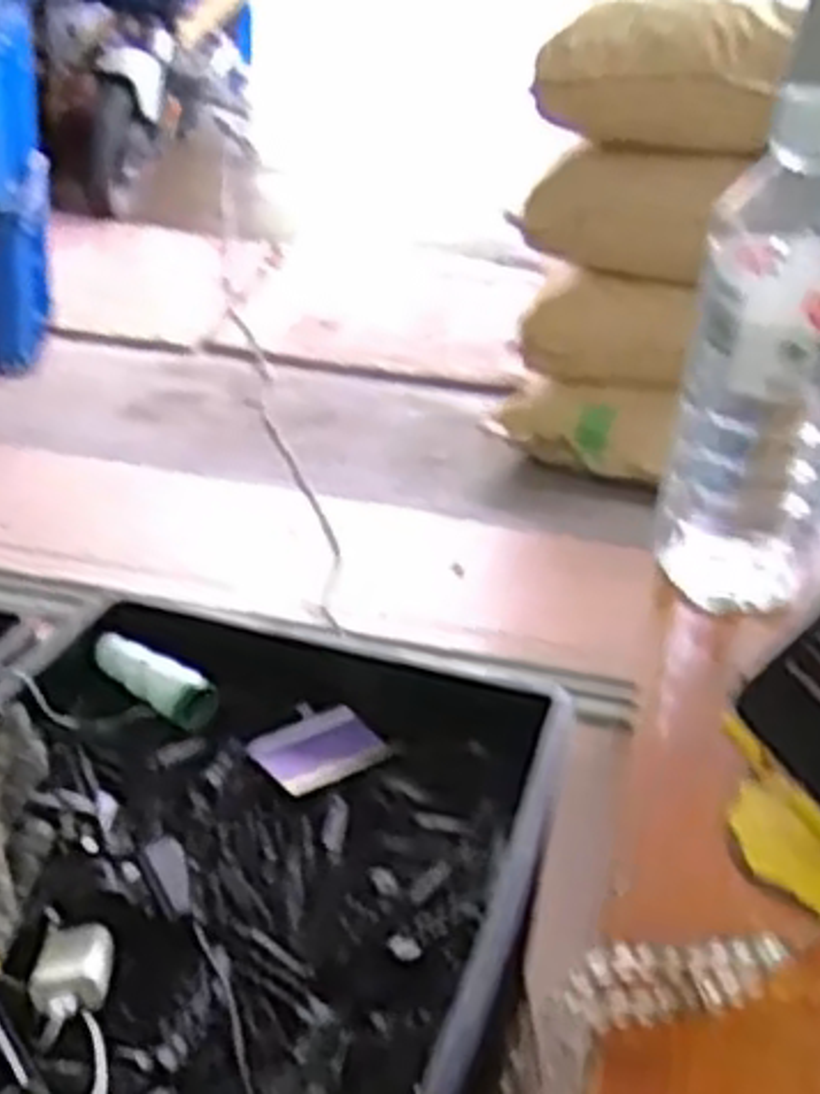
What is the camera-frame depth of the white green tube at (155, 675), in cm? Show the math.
Edge pixels: (94, 642), (215, 712)
True span across the line of sight ≈ 11.0 cm
Span in pixels = sqrt((215 - 94)^2 + (712 - 642)^2) = 140 px
Focal length ≈ 1320 px
Depth = focal length * true span / span in pixels = 1320 * 11.0 / 140 = 103.7 cm
